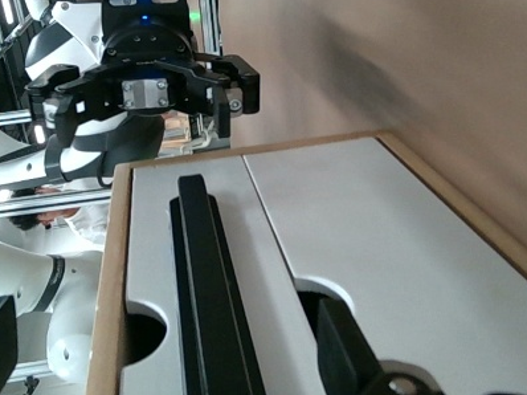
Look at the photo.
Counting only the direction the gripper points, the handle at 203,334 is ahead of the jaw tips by 1.9 centimeters.
